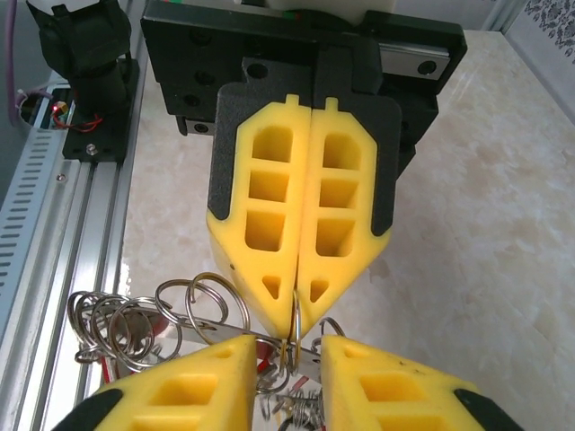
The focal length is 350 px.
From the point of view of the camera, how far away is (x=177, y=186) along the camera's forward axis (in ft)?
1.399

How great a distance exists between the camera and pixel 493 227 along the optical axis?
45.4 cm

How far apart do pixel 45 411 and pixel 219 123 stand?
324mm

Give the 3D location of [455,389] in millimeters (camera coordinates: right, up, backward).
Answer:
(30, -31, -64)

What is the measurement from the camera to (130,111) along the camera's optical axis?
47.5 centimetres

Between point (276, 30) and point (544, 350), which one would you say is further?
point (544, 350)

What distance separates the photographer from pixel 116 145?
438mm

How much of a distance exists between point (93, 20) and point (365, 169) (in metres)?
0.394

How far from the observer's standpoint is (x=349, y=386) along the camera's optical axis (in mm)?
65

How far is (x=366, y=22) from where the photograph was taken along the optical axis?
0.381 feet

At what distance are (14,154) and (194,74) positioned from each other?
0.430m

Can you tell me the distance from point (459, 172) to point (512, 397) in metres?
0.289

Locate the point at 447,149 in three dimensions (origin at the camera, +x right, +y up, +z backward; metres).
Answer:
(0.239, 0.104, -0.524)

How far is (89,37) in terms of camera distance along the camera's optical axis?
1.201 feet

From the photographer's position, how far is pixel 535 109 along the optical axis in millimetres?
608

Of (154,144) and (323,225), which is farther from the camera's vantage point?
(154,144)

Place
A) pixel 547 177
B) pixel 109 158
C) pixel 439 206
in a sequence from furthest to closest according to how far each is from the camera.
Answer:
pixel 547 177, pixel 439 206, pixel 109 158

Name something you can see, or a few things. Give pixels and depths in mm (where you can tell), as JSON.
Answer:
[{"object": "aluminium rail", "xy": [55, 233], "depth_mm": 375}, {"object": "flat silver strip", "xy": [269, 343]}]
